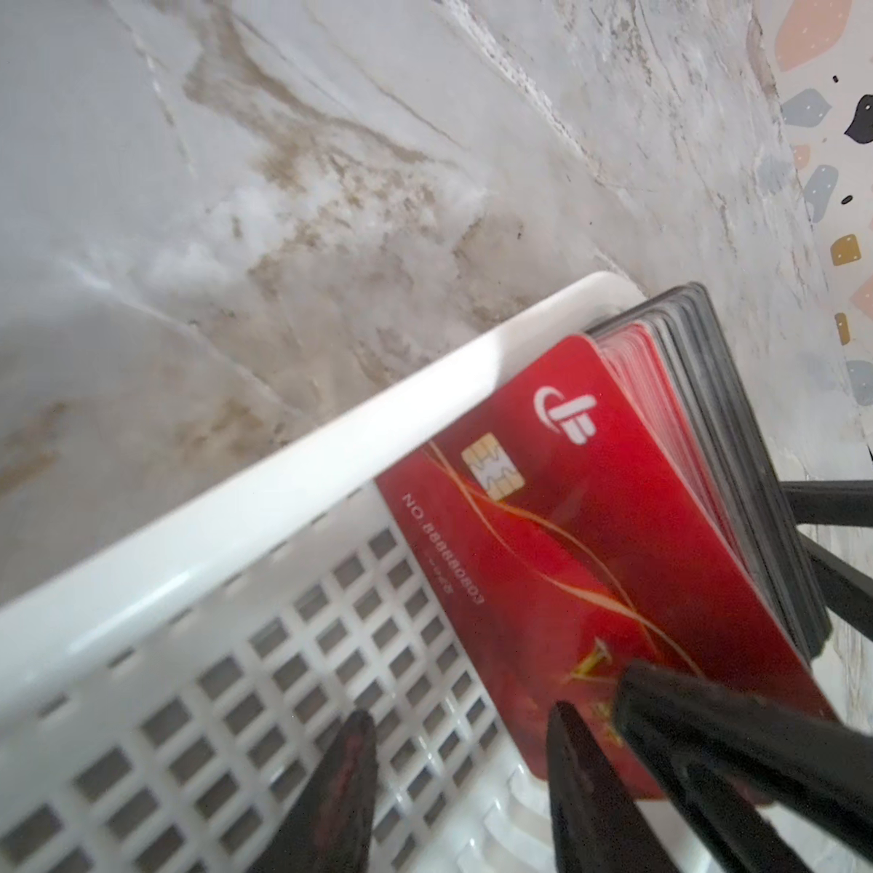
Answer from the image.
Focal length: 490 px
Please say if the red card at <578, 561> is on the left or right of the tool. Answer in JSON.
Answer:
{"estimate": "right"}
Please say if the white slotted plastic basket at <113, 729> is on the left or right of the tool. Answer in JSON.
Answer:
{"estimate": "left"}
